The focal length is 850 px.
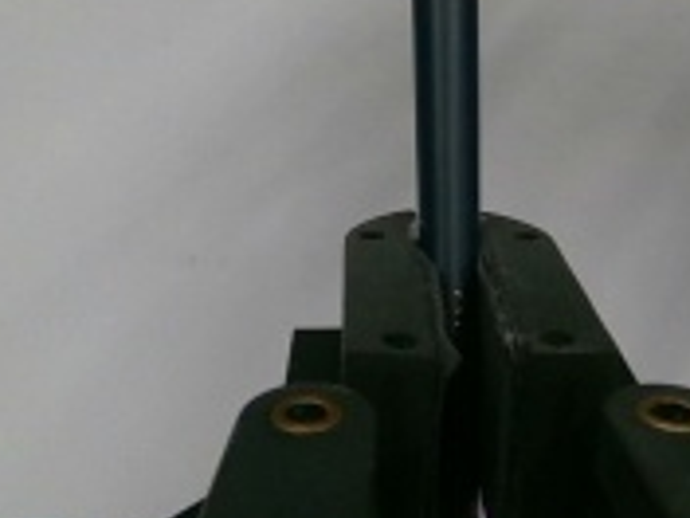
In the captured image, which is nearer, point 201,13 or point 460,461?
point 460,461

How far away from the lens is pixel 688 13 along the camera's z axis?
23.6 centimetres

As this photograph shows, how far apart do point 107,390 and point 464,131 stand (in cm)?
10.2

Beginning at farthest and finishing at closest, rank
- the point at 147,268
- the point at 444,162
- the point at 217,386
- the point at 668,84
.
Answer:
the point at 668,84
the point at 147,268
the point at 217,386
the point at 444,162

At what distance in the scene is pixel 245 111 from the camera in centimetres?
21.4

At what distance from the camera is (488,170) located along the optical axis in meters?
0.197

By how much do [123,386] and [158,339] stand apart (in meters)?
0.012

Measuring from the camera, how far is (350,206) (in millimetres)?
192

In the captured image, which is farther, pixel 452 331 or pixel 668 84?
pixel 668 84

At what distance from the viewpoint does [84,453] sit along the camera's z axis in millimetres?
154

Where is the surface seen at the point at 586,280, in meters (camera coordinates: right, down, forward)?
(0.050, 0.005, 0.175)

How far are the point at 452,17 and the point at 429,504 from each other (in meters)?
0.048

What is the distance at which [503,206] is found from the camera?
190 mm

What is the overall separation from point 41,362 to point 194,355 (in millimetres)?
30

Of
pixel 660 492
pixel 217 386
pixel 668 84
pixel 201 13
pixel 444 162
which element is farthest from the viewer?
pixel 201 13

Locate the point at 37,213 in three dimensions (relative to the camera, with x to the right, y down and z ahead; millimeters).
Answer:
(-69, -10, 194)

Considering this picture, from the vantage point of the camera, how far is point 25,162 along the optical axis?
0.673 ft

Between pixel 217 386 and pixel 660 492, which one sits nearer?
pixel 660 492

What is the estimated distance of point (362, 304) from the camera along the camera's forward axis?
86 mm

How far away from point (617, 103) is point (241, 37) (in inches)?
3.99

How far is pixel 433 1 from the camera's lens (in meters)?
0.086

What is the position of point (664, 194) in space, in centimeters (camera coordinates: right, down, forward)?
(7.3, -1.5, 19.1)
